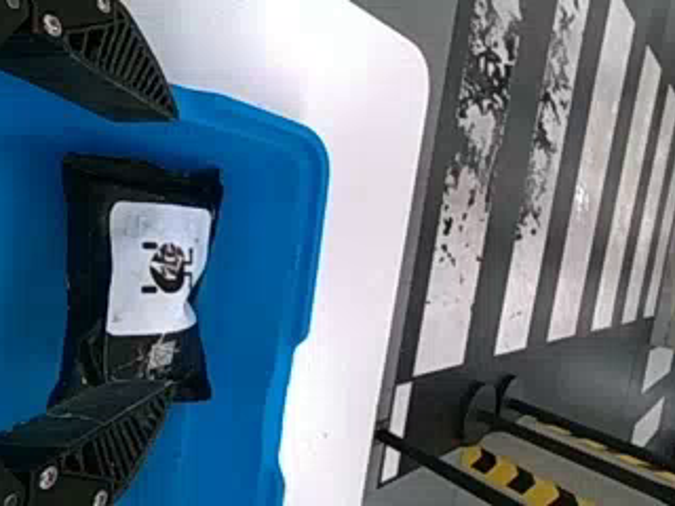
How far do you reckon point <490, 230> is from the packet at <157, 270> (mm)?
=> 2079 mm or so.
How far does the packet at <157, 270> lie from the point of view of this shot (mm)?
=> Maybe 236 mm.
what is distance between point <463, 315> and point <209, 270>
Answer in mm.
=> About 1940 mm apart.
